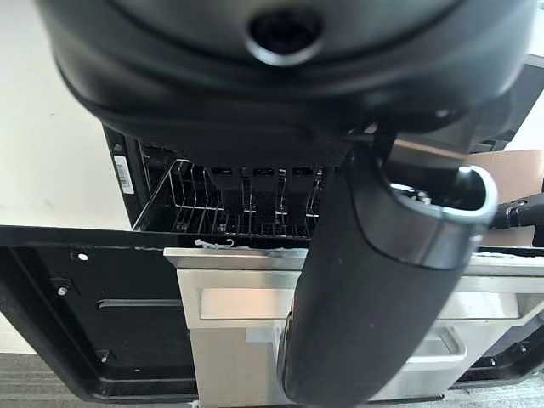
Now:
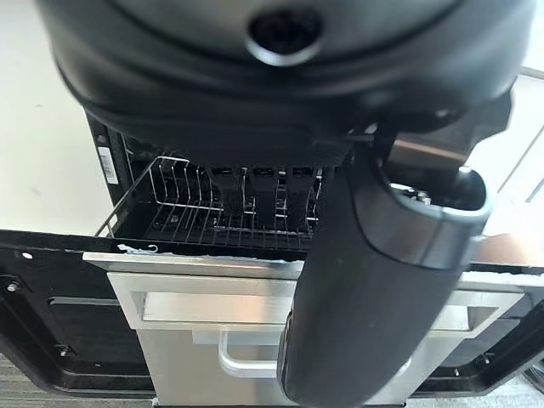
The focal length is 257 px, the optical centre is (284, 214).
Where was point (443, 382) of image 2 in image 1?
[479, 372]
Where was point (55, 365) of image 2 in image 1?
[93, 373]
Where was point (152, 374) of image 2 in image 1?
[198, 376]
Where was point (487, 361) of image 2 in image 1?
[523, 349]
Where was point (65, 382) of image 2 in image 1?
[104, 389]
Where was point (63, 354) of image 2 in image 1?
[104, 359]
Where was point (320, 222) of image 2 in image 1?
on the gripper
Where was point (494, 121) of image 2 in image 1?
on the gripper
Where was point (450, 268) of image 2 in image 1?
on the gripper
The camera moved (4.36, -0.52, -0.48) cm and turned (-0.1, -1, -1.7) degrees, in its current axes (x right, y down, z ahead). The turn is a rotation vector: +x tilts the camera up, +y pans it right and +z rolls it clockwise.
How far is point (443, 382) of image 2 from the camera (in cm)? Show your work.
Match in image 1: (479, 372)
Lens distortion: small
Without the rotation = (479, 372) rotated by (0.1, 1, 1.7) degrees = (481, 379)
Disparity in x = 481 - 443 = 38 px
Pixels from centre = 481 - 284 = 197 px
Depth = (focal length × move right - pixels from centre × move ahead) / disparity = (257 × 4.36 - 197 × (-0.48)) / 38 = (1120.52 - (-94.56)) / 38 = 1215.08 / 38 = 32.0 cm
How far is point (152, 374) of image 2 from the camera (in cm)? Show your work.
Match in image 1: (198, 376)
Lens distortion: small
Without the rotation = (198, 376) rotated by (0.1, 1, 1.7) degrees = (198, 372)
Disparity in x = 198 - 152 = 46 px
Pixels from centre = 198 - 284 = -86 px
Depth = (focal length × move right - pixels from centre × move ahead) / disparity = (257 × 4.36 - (-86) × (-0.48)) / 46 = (1120.52 - 41.28) / 46 = 1079.24 / 46 = 23.5 cm
